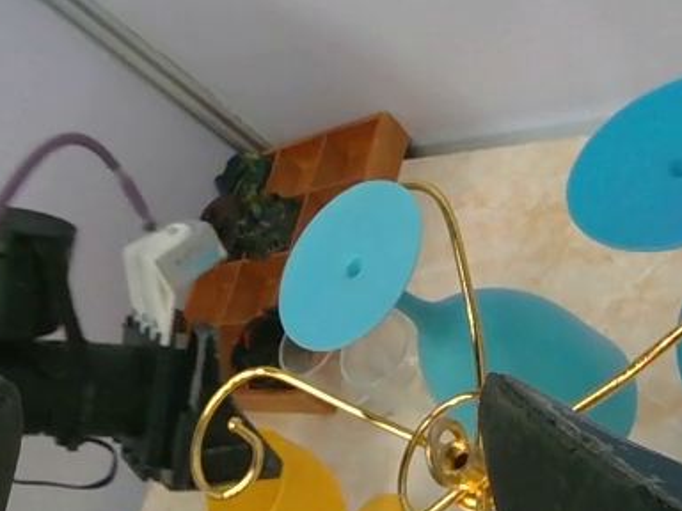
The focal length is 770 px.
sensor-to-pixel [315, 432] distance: 76.9 cm
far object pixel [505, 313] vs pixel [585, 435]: pixel [505, 313]
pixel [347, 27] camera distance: 77.5 cm
